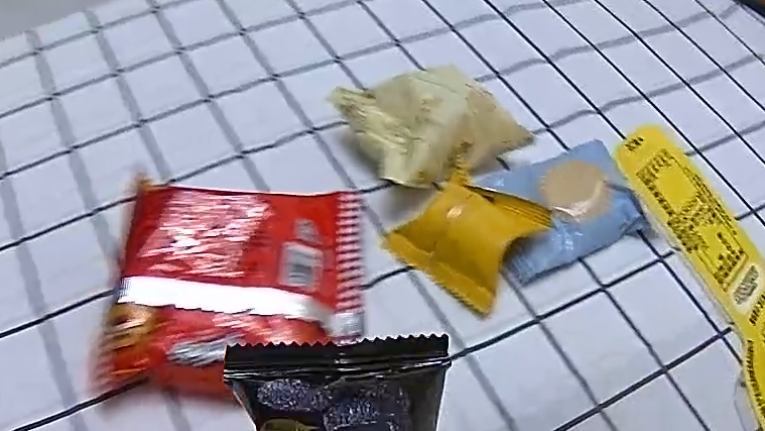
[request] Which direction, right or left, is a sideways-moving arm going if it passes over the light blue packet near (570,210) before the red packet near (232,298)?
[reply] left
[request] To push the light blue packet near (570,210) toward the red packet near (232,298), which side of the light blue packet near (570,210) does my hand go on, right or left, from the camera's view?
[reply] right
